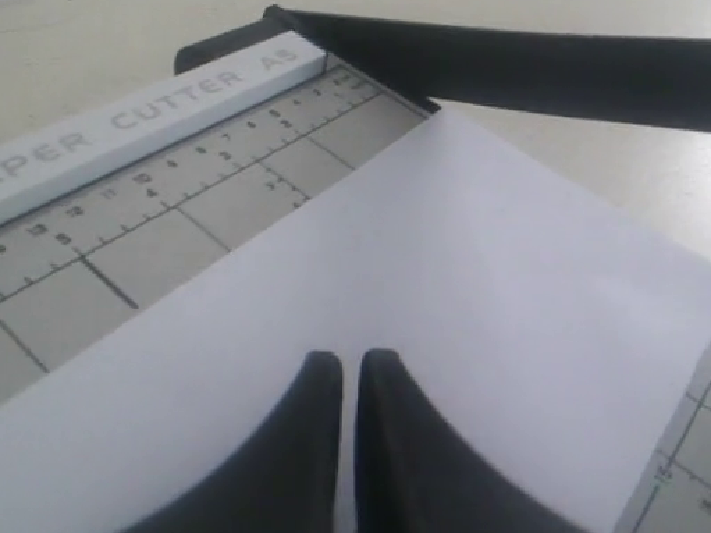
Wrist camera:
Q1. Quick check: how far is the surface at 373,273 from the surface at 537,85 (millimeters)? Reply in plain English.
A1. 80 millimeters or so.

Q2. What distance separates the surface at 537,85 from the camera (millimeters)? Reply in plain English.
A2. Its depth is about 205 millimeters.

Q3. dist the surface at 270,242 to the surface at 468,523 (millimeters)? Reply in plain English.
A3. About 121 millimeters.

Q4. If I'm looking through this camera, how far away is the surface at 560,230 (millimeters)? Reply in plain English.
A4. It's 201 millimeters away.

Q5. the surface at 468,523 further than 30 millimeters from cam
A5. yes

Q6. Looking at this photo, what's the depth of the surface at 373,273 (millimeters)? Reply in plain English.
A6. The camera is 177 millimeters from the surface at 373,273.

